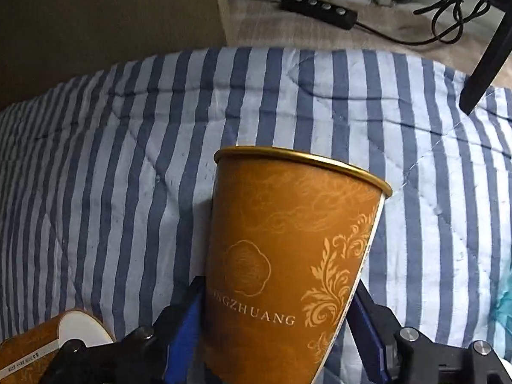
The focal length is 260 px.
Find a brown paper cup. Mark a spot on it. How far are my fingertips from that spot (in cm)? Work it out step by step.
Where the fingertips would meet: pixel (277, 284), depth ≈ 12.9 cm
Brown paper cup: pixel (294, 222), depth ≈ 7.4 cm
Ahead = object depth - fingertip depth = 7.4 - 12.9 = -5.5 cm
Right of the fingertips ≈ 0.4 cm
Down from the fingertips ≈ -3.4 cm
Total distance = √(ahead² + right² + down²) = √((-5.5)² + 0.4² + (-3.4)²) = 6.5 cm
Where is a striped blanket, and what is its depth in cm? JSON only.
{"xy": [90, 183], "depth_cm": 15.8}
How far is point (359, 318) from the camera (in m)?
0.092
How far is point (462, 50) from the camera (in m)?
0.167
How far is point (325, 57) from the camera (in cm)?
15.4
